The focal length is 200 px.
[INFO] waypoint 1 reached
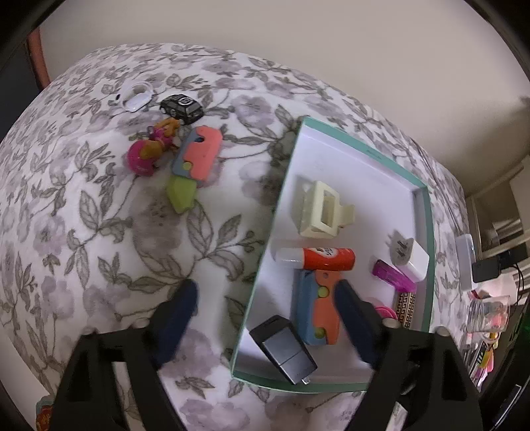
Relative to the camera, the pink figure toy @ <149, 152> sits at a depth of 16.5 centimeters.
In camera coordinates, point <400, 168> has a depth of 24.7 centimeters.
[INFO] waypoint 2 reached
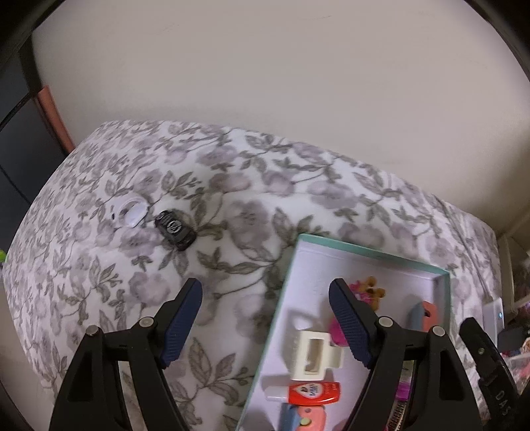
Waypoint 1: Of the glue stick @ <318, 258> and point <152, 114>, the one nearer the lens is the glue stick @ <318, 258>.
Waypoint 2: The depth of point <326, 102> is 29.2 centimeters.
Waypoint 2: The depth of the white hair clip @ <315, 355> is 16.2 centimeters.
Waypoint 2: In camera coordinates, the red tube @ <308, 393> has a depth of 14.3 centimeters.
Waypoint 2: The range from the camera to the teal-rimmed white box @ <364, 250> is 21.7 centimeters.
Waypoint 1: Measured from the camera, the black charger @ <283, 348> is 12.8 centimeters away.
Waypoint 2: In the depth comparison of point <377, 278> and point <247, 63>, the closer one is point <377, 278>.
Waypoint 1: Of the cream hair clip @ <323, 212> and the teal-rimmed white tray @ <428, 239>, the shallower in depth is the cream hair clip.
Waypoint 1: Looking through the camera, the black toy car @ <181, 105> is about 20.5 centimeters away.
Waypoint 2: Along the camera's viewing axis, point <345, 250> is 22.8 centimeters out.
